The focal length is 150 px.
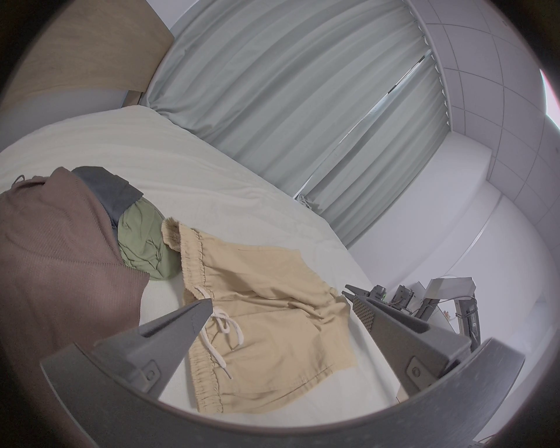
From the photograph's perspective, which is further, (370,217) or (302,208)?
(370,217)

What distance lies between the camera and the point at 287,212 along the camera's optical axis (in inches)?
35.99

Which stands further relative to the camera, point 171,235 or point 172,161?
point 172,161

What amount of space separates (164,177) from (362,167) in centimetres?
160.6

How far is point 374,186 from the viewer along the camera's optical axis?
158.2 cm

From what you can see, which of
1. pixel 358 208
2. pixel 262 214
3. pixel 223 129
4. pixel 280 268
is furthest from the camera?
pixel 358 208

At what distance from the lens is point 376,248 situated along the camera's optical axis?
6.387 ft

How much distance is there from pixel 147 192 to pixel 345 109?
1.395m

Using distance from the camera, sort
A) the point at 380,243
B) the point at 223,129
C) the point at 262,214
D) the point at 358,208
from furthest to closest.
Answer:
1. the point at 380,243
2. the point at 358,208
3. the point at 223,129
4. the point at 262,214

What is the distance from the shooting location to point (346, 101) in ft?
3.076

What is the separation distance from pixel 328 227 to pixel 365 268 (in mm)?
1118

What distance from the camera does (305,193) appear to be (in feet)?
4.766

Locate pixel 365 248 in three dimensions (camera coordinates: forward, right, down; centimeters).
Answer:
(204.0, 126.7, 35.3)

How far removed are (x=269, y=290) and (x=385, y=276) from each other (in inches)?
90.30

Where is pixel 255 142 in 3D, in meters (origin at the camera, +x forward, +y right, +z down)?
(1.022, -0.183, -0.601)

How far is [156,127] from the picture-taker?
1.676ft

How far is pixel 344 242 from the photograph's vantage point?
203.9 cm

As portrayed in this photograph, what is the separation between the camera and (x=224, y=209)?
1.480ft

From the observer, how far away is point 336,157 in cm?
124.7

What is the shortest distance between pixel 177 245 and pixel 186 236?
0.026 meters

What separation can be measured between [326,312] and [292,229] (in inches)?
17.23

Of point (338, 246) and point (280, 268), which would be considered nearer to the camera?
point (280, 268)

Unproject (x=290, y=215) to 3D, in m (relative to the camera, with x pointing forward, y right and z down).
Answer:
(0.899, 0.063, -0.057)
